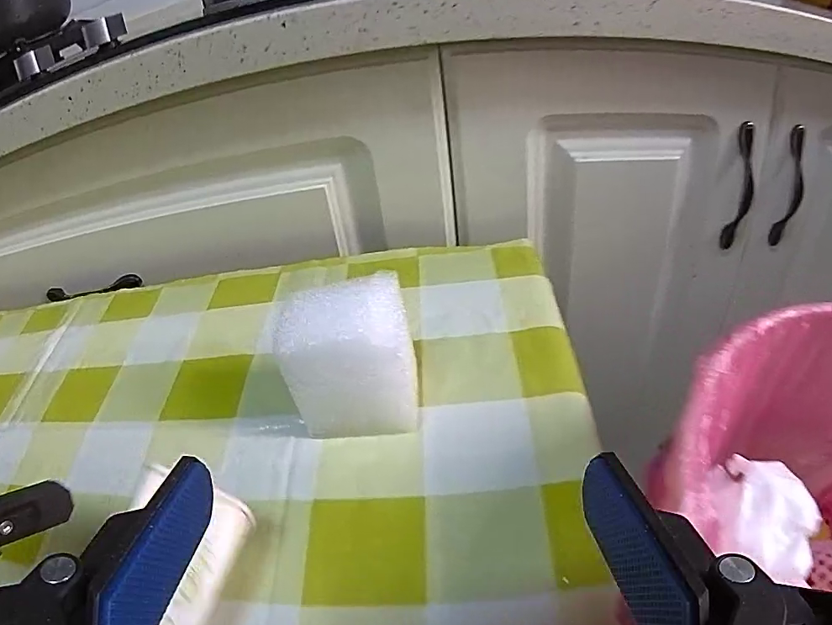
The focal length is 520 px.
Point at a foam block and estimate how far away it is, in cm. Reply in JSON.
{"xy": [341, 338], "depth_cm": 23.9}
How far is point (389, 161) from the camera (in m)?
0.390
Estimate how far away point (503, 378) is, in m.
0.296
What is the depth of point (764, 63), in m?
0.309
